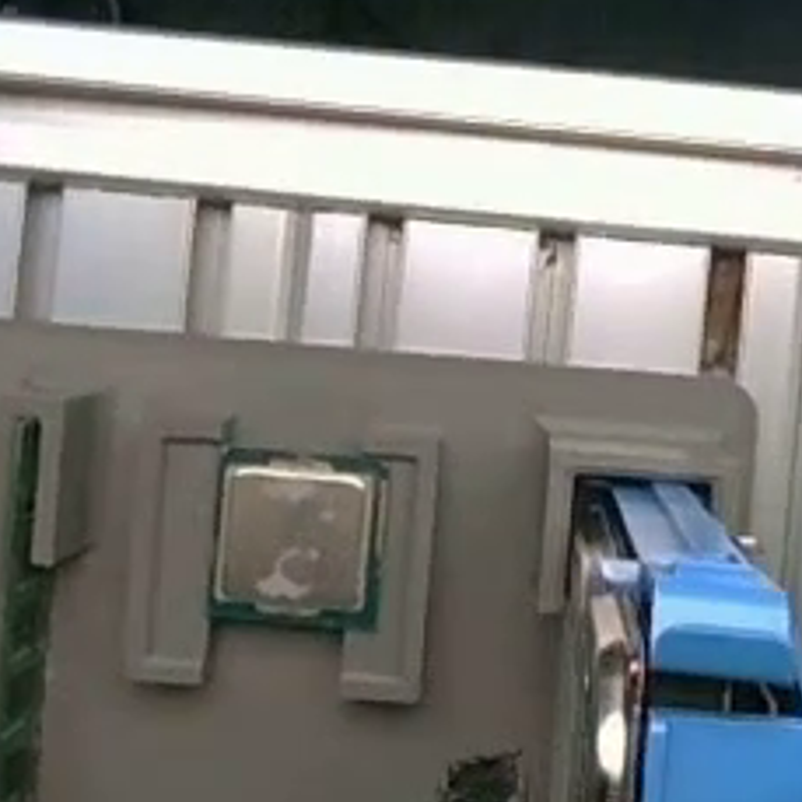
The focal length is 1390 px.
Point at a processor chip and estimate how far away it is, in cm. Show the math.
Position in the image: (295, 520)
Opposite edges: (290, 621), (303, 457)
Apparent size = sqrt((303 - 290)**2 + (621 - 457)**2) = 165 px
Actual size ~ 3.6 cm
Distance = focal length * actual size / apparent size = 1390 * 3.6 / 165 = 30.3 cm
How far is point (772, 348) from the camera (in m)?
0.321
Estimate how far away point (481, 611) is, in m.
0.310
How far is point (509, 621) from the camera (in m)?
0.310
